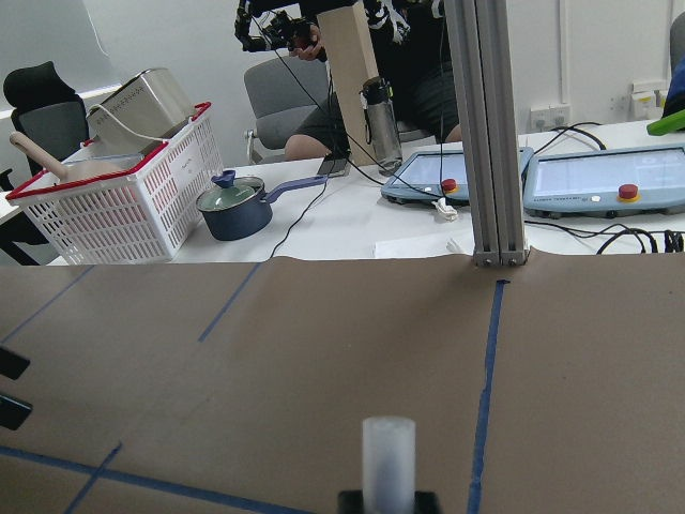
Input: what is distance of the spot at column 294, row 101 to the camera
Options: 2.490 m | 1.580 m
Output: 2.490 m
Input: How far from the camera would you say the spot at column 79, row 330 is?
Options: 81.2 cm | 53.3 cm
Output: 81.2 cm
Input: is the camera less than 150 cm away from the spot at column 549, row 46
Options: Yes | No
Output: No
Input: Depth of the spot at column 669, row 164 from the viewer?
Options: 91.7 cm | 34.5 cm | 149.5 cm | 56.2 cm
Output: 91.7 cm
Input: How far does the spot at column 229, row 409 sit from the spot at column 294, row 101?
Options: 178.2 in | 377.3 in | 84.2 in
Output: 84.2 in
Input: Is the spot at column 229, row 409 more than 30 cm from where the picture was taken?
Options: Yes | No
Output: Yes
